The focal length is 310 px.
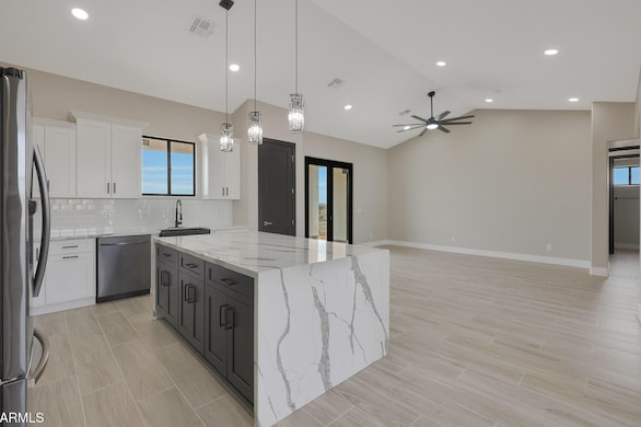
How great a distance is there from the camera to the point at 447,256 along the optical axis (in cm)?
762

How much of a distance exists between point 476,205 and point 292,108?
6616 mm

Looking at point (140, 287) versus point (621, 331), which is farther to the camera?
point (140, 287)

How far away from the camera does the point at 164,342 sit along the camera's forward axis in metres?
2.94

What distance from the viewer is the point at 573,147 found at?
21.4 ft

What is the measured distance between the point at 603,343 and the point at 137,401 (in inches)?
157

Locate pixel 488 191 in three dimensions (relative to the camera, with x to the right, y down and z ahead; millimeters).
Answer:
(4076, -553, 7684)

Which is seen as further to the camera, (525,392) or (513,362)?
(513,362)

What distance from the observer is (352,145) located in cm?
846

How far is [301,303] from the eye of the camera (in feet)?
6.61

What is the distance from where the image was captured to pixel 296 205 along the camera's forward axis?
6.24 metres

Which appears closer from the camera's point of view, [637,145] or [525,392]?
[525,392]

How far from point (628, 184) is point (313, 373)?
442 inches

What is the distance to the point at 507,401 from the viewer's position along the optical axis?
83.7 inches

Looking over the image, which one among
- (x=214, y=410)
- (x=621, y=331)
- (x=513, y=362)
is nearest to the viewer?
(x=214, y=410)

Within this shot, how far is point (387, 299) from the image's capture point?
2.73m

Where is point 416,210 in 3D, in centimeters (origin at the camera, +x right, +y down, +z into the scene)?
(274, -9, 904)

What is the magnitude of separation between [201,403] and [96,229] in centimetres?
352

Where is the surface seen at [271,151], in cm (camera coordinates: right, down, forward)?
(-90, -114, 571)

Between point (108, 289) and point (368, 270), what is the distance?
11.5 feet

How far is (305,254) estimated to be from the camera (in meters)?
2.36

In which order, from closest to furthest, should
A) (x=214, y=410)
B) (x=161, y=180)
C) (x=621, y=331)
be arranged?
1. (x=214, y=410)
2. (x=621, y=331)
3. (x=161, y=180)

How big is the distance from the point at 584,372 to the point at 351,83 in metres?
4.90
